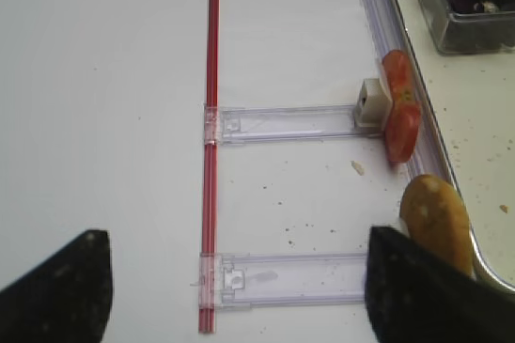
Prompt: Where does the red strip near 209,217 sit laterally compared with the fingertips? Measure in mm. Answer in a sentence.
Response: The side offset from the fingertips to the red strip near 209,217 works out to 20 mm left.

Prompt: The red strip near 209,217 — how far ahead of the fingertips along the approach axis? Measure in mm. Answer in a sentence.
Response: Looking down the gripper's axis, the fingertips are behind the red strip near 209,217 by 214 mm.

